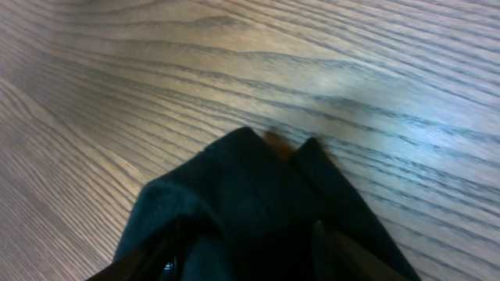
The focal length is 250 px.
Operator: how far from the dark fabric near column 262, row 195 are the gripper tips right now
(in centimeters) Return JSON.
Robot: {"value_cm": 1.8}
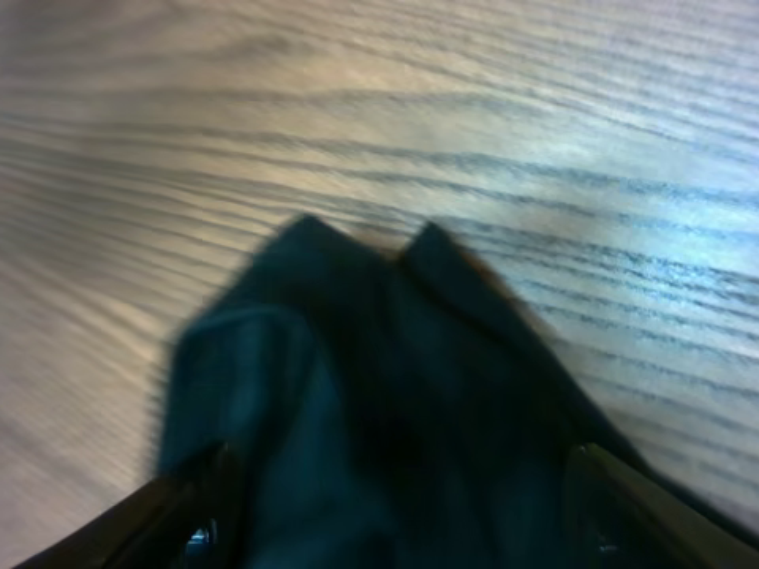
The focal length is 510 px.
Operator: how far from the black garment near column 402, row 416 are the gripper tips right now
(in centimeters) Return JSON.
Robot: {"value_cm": 7.2}
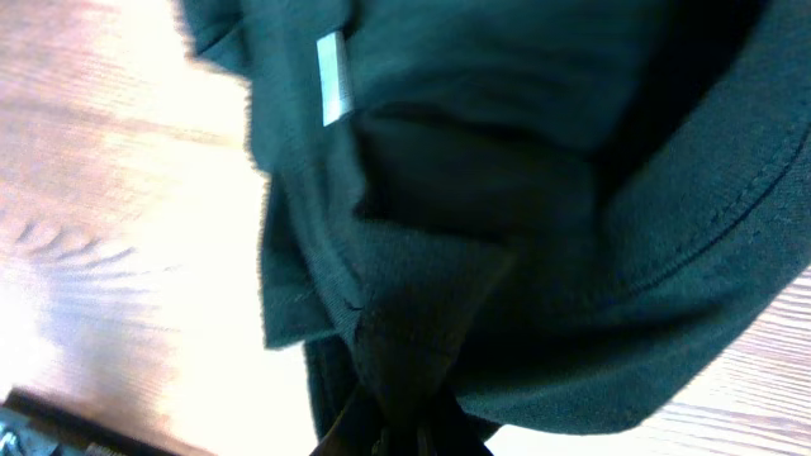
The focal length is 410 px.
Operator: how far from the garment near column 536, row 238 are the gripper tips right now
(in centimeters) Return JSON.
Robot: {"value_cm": 9.1}
